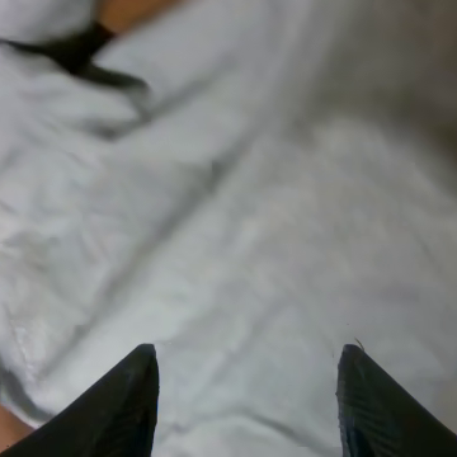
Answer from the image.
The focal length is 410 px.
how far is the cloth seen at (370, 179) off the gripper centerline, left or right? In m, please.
0.043 m right, more or less.
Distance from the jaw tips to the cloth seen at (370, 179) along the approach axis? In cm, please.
6.9 cm in the pointing direction.
